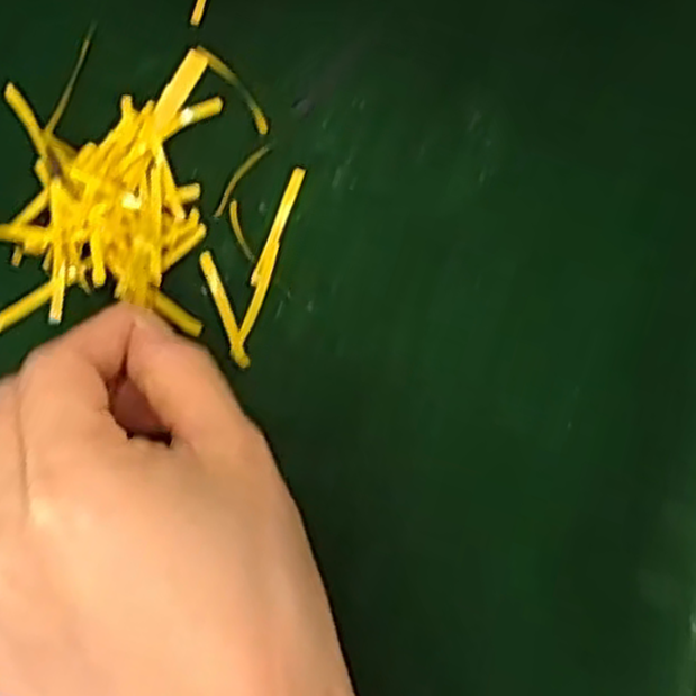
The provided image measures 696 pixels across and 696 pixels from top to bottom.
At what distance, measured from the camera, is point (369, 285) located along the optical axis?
11.28 inches

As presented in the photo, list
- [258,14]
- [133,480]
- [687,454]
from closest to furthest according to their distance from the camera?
[133,480], [687,454], [258,14]

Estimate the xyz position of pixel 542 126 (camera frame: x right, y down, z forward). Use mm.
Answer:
(67, -77, 289)

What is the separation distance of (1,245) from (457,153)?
153mm

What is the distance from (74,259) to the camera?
290mm

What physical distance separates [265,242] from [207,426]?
0.075m

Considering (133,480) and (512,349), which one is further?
(512,349)

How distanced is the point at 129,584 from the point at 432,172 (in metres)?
0.154

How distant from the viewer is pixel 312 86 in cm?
29.4

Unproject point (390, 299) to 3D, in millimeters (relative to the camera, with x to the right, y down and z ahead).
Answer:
(15, -18, 286)

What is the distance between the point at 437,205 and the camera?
0.287 m

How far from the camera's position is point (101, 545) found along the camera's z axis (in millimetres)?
207

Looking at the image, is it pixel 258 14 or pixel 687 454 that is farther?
pixel 258 14

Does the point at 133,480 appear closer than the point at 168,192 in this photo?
Yes

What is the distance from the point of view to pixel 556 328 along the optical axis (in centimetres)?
28.0

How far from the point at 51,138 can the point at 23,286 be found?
5.0 centimetres

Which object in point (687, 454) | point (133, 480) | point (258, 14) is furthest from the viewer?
point (258, 14)

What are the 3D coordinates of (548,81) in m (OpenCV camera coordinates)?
(0.070, -0.094, 0.292)

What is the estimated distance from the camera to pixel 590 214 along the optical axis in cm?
28.2

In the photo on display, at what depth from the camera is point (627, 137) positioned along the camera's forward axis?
28.6cm

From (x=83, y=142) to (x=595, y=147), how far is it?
17.3 centimetres

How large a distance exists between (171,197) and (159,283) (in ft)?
0.098

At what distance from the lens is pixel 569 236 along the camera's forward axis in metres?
0.282
